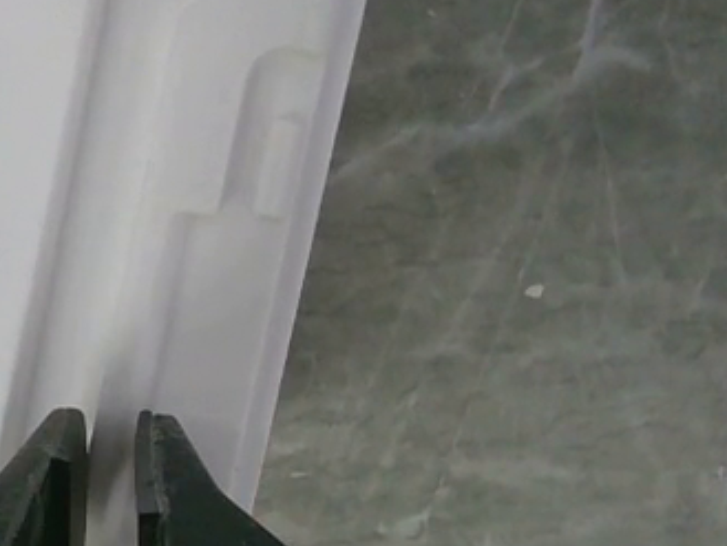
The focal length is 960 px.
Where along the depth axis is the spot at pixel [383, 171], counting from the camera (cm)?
31.4 cm
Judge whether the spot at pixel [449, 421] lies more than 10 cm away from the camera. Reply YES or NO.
YES
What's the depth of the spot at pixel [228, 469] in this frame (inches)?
6.0 in
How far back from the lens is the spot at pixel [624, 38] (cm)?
32.5 cm
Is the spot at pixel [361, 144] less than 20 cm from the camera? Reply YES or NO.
NO
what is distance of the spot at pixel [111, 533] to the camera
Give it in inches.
5.6 in
